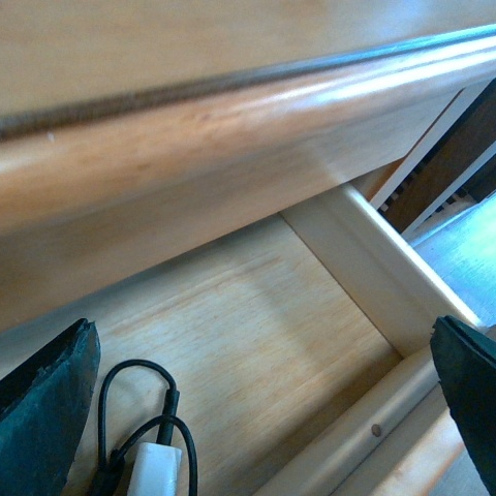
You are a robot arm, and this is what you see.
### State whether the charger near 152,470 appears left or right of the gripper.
Left.

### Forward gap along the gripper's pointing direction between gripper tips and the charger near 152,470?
4.5 cm.

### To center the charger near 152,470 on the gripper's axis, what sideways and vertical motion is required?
Left 4.5 cm, down 13.1 cm.

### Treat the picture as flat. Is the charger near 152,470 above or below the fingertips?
Below.

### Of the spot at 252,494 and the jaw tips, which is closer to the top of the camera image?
The jaw tips.

